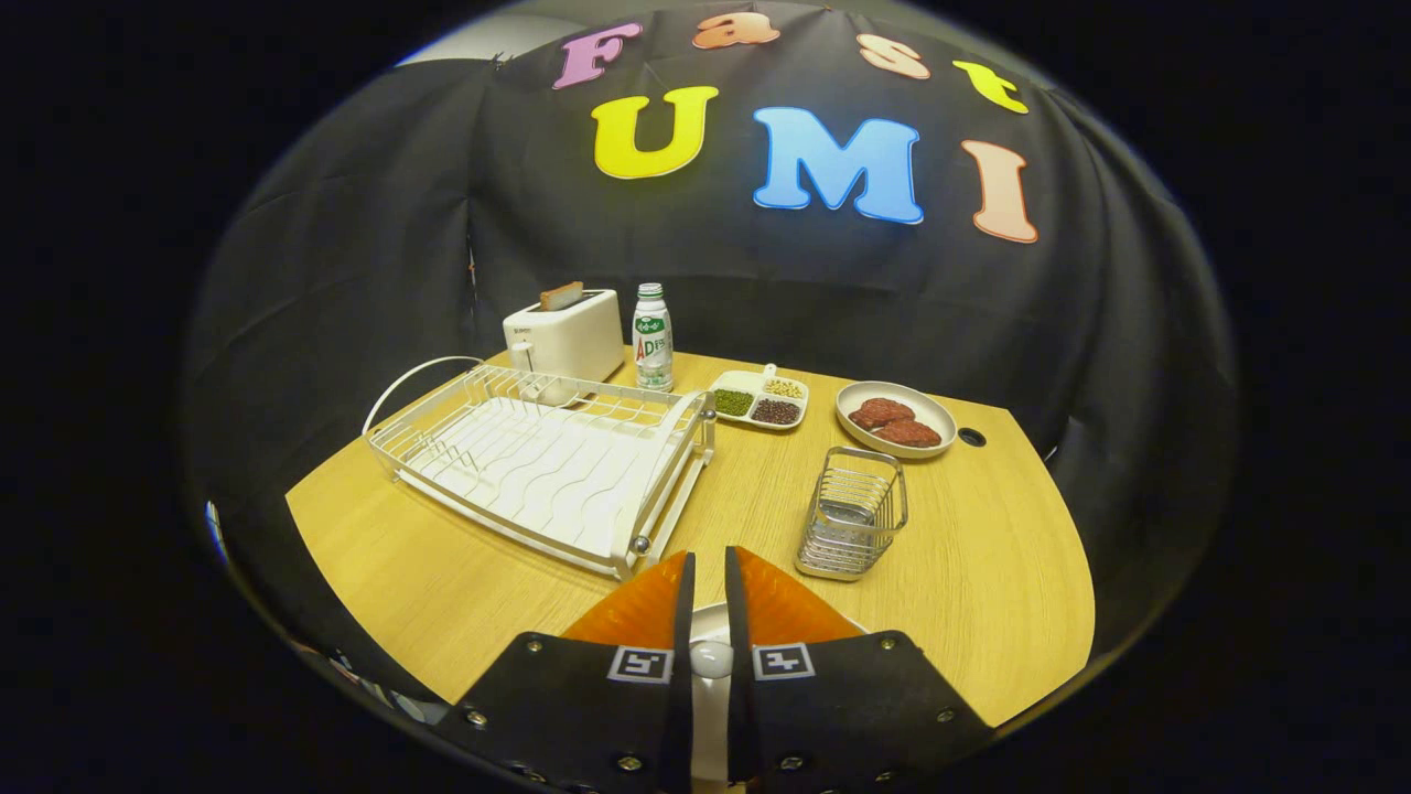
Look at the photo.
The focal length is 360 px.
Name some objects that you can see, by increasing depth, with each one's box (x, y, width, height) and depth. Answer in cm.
metal wire basket: [796, 447, 111, 134], 33.6 cm
white dish rack: [363, 356, 352, 225], 38.7 cm
brown meat patty: [874, 419, 67, 29], 46.9 cm
brown meat patty: [849, 398, 66, 32], 51.7 cm
bread slice: [540, 281, 43, 30], 52.0 cm
white toaster: [503, 290, 122, 115], 52.5 cm
white divided plate: [836, 382, 121, 78], 52.7 cm
white plastic bottle: [633, 282, 41, 109], 53.6 cm
white divided plate: [710, 364, 99, 66], 61.2 cm

